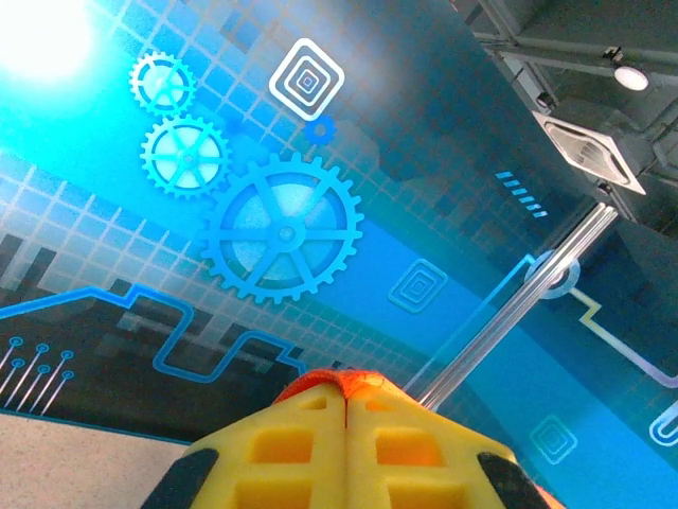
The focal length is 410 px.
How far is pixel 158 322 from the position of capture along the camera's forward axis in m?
0.71

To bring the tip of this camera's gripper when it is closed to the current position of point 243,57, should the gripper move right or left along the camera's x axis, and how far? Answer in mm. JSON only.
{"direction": "left", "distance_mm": 130}

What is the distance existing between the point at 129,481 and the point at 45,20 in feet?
2.29

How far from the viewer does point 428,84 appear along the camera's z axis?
66.6 centimetres

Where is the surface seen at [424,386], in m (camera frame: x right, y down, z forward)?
(0.221, 0.342, 1.064)

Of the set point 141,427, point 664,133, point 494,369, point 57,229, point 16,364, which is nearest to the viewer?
point 57,229

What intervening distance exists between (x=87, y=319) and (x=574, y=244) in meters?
1.00

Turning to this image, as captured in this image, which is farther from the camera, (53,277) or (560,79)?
(560,79)

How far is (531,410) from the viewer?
0.89 m

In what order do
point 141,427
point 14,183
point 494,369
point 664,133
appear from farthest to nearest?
point 664,133, point 494,369, point 141,427, point 14,183

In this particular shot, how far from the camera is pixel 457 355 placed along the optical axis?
1.05 m

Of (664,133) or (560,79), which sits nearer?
(664,133)

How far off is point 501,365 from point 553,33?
3.71 meters

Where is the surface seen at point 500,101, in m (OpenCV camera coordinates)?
(0.287, -0.271, 0.729)

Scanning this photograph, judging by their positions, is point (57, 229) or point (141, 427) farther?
point (141, 427)

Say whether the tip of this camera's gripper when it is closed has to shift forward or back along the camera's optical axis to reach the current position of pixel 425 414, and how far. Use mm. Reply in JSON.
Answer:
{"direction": "back", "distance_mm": 19}

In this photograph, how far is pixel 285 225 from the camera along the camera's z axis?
70.4cm

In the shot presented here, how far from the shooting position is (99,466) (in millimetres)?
689

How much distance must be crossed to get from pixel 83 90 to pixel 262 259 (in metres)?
0.35

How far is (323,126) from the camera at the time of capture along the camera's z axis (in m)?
0.64

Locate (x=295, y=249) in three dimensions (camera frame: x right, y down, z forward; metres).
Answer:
(-0.078, -0.008, 0.735)

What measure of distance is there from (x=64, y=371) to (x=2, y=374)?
8.2 cm

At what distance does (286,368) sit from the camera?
0.87m

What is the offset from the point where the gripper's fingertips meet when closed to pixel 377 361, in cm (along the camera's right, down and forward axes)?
(8.9, 21.4, 86.3)

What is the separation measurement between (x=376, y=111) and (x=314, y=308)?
1.262 ft

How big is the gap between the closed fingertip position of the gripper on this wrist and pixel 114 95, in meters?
0.57

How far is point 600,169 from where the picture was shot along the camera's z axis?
3.75 meters
